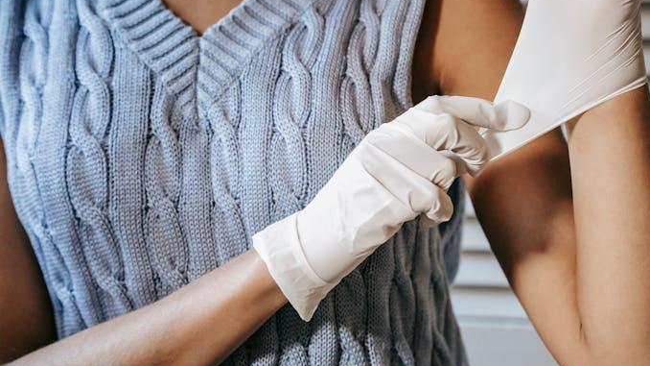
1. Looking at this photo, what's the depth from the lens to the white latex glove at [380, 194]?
Roughly 738mm.
